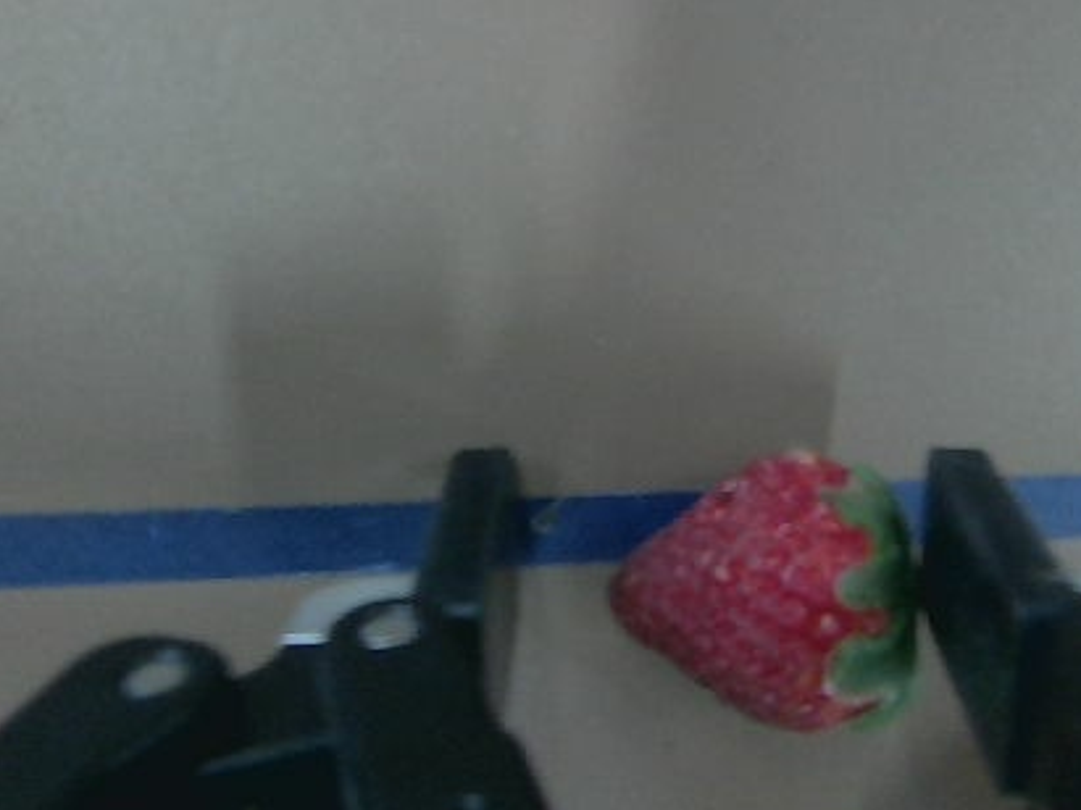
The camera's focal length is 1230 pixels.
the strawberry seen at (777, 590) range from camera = 0.13 m.
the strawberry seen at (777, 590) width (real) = 0.03 m.
